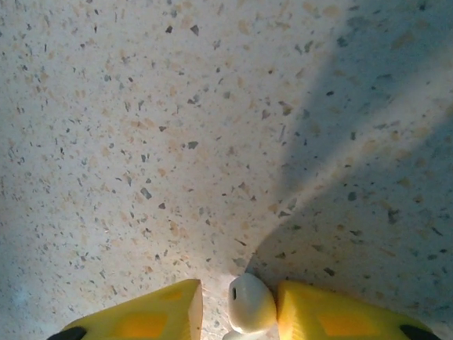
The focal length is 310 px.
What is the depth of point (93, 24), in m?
0.10
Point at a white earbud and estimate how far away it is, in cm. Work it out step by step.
Pixel: (251, 305)
Edges: (228, 310), (275, 316)
Apparent size = √((275 − 228)² + (316 − 310)²) = 47 px
True size ≈ 1.4 cm
Depth = focal length × true size / apparent size = 310 × 1.4 / 47 = 9.2 cm
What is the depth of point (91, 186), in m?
0.12
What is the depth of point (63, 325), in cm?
16.9
